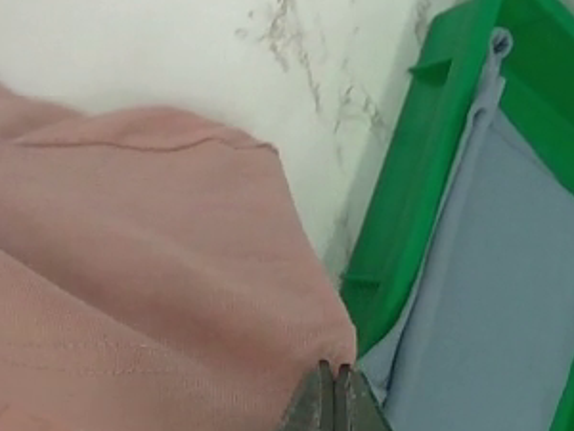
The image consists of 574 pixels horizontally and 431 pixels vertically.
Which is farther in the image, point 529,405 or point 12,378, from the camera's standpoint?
point 529,405

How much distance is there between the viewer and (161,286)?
281 mm

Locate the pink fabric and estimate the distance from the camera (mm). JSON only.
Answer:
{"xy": [25, 261], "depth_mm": 281}

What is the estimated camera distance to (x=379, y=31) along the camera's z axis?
42.4cm

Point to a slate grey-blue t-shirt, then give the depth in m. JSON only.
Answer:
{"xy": [502, 301], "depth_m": 0.446}

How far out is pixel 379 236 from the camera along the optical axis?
0.391 meters

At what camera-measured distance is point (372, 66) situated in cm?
42.1

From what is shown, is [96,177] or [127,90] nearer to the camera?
[96,177]

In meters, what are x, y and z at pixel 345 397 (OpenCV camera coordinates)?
(0.010, 0.030, 0.123)

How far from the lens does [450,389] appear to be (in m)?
0.421

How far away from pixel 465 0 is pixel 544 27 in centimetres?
4.8

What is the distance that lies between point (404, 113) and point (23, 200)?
22.0cm

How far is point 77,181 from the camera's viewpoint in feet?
1.014

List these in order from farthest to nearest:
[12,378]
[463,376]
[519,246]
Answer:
[519,246]
[463,376]
[12,378]

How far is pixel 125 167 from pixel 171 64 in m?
0.062

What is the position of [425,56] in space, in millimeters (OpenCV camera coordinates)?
(80, -90, 430)

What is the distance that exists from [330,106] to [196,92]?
7.8 centimetres

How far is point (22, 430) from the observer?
31.5cm

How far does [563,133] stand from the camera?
50.1cm
